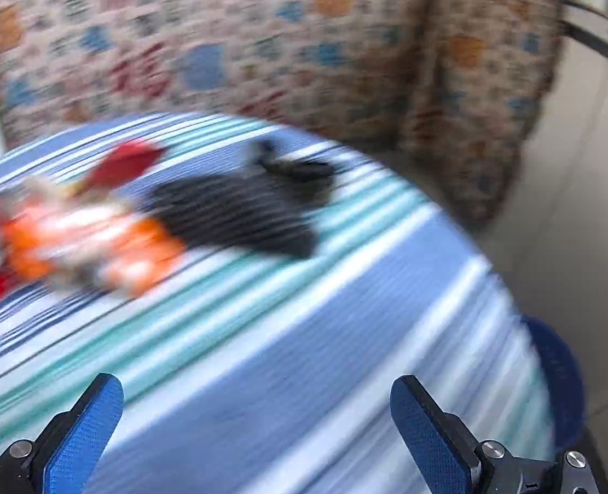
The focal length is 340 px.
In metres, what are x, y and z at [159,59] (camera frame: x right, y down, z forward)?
(-0.241, -0.345, 0.499)

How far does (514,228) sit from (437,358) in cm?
66.8

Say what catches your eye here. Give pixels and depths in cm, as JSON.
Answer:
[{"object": "orange wrapper", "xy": [93, 249], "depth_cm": 16.4}, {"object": "red wrapper", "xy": [128, 161], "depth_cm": 19.4}, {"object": "patterned cloth", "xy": [202, 30], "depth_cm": 49.8}, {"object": "striped table", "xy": [258, 358], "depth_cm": 17.2}]

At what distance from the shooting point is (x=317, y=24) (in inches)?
22.70

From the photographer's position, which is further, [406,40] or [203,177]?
[406,40]

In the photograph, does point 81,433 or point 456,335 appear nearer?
point 81,433

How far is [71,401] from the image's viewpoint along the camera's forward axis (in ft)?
0.427

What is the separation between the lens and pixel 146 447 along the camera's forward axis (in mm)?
124

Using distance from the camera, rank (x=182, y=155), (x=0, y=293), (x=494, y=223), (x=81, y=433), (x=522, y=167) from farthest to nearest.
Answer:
1. (x=494, y=223)
2. (x=522, y=167)
3. (x=182, y=155)
4. (x=0, y=293)
5. (x=81, y=433)

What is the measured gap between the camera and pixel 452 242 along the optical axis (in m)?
0.276

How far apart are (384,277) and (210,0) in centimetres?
55.3

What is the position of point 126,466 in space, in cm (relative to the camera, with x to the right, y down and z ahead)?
(-7.9, 10.0, 11.5)

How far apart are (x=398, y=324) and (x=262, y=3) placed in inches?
23.49

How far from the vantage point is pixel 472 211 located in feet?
2.493

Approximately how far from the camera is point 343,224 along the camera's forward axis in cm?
26.8

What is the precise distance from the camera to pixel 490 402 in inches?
6.68

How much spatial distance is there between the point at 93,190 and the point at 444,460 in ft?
0.802

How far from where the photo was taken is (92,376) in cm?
14.3
